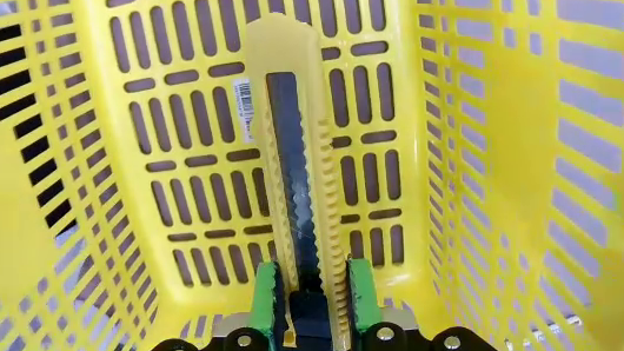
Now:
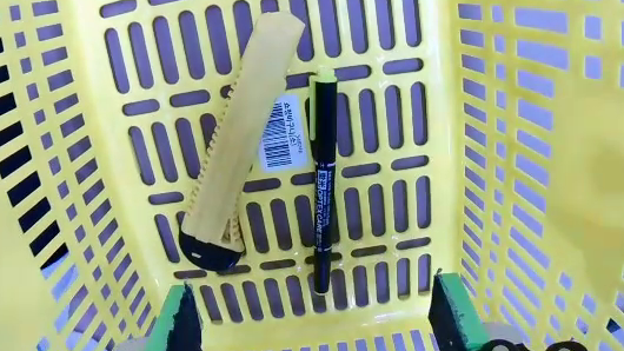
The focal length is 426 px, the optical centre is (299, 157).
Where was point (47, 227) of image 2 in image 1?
[53, 184]
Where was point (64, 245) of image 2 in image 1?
[67, 201]
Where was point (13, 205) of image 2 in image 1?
[25, 162]
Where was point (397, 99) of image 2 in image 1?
[365, 78]
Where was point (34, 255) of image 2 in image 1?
[40, 206]
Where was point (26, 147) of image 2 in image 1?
[38, 115]
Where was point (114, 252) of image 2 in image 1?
[113, 212]
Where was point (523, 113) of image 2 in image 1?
[465, 86]
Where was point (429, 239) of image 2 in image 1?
[399, 210]
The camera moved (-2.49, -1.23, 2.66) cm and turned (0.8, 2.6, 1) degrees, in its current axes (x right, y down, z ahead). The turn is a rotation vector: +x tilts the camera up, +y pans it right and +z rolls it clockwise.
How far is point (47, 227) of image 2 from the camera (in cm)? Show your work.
Same point in image 1: (53, 184)
Lens distortion: too large to triangulate
Estimated depth ≈ 16.3 cm
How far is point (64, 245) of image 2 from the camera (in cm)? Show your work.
Same point in image 1: (67, 201)
Lens distortion: too large to triangulate
Estimated depth ≈ 17.7 cm
